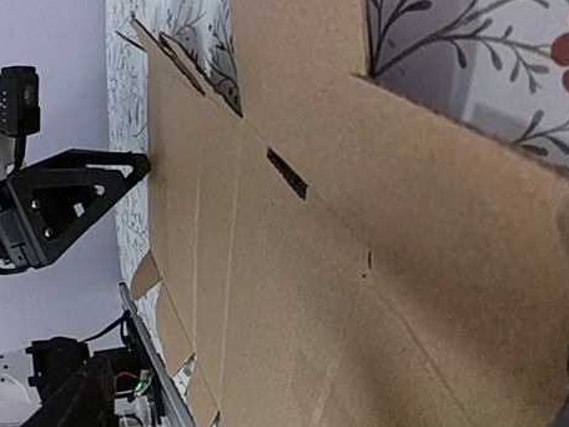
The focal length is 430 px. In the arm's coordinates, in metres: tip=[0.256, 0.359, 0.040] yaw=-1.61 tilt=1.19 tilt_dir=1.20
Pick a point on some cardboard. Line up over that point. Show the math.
Cardboard: pixel (388, 284)
Where the gripper would land: (345, 344)
Error right in the image ~ 0.015 m
Error up in the image ~ 0.025 m
Image right, in the arm's axes = (cos(yaw), sin(yaw)) = (cos(-1.61), sin(-1.61)) = (-0.039, -0.999)
Image up, in the arm's axes = (-sin(yaw), cos(yaw)) = (0.999, -0.039)
Move = error right * image right + error up * image up = 0.015 * (-0.039, -0.999) + 0.025 * (0.999, -0.039) = (0.024, -0.016) m
New position = tip + move = (0.256, 0.359) + (0.024, -0.016) = (0.280, 0.343) m
Length of the move = sqrt(0.024**2 + (-0.016)**2) = 0.029 m
Lined up before moving (within 0.02 m)? 0.029 >= 0.02, so no
